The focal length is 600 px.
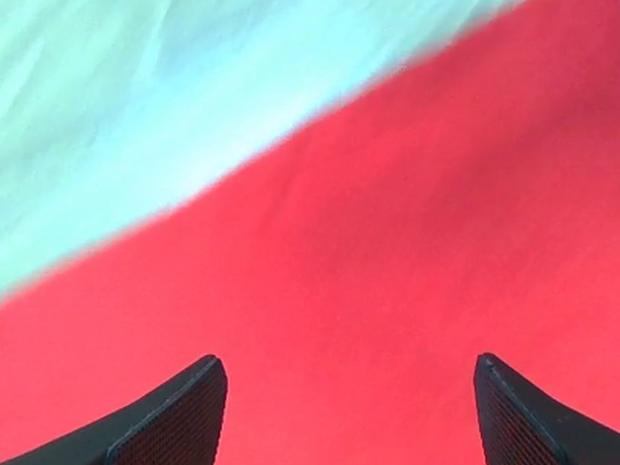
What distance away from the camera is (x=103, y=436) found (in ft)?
0.31

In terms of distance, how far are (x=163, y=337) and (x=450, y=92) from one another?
0.17 metres

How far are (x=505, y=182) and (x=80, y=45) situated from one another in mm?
178

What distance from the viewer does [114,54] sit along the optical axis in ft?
0.84

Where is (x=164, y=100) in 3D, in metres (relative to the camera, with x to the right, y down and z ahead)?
(-0.058, -0.053, 0.254)

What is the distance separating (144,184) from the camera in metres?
0.27

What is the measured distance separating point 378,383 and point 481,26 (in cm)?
15.0

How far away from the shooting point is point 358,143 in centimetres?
23.2

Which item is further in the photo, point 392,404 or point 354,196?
point 392,404

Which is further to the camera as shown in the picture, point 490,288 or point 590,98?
point 490,288

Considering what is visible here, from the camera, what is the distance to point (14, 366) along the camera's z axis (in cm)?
32.7

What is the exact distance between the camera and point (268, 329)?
27.0 cm

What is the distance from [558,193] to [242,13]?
0.440ft

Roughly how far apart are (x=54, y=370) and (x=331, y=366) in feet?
0.50

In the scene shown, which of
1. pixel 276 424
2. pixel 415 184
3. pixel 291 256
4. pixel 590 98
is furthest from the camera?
pixel 276 424

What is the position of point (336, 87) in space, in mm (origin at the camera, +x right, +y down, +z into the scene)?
(10, -54, 230)

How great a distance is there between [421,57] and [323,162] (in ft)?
0.18

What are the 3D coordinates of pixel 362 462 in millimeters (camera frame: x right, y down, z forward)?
(25, 110, 277)

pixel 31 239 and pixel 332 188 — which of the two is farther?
pixel 31 239

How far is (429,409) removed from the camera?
0.26 metres

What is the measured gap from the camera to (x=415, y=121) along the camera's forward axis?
22.3 centimetres

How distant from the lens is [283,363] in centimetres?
27.3

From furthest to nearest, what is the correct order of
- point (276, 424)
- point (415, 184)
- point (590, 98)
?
point (276, 424) > point (415, 184) > point (590, 98)
